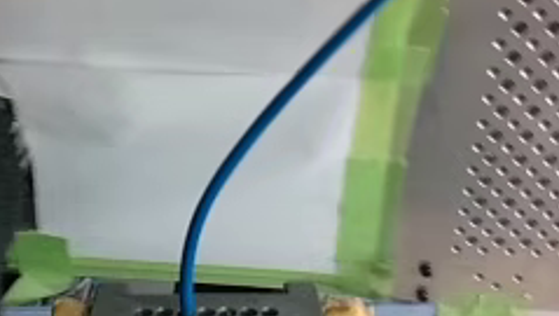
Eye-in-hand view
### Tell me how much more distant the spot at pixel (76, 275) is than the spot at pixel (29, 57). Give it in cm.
The gap is 12.1 cm.

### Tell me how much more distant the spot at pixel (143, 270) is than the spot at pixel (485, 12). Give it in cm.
The gap is 17.3 cm.

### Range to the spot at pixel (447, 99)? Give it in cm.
49.8 cm, roughly.

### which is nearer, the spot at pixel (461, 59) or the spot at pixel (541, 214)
That's the spot at pixel (461, 59).

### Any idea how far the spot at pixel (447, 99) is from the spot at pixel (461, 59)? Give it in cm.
3.0 cm or so.

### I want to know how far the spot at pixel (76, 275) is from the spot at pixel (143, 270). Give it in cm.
6.9 cm

